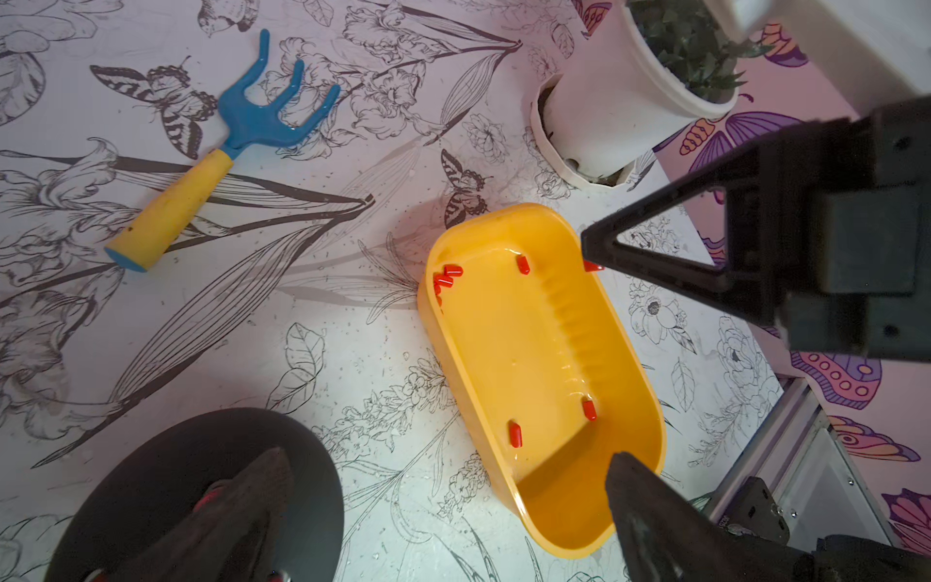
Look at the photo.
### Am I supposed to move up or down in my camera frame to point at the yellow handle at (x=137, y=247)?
up

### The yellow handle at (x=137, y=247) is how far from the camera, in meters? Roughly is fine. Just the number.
0.22

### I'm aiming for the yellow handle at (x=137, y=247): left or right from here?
left

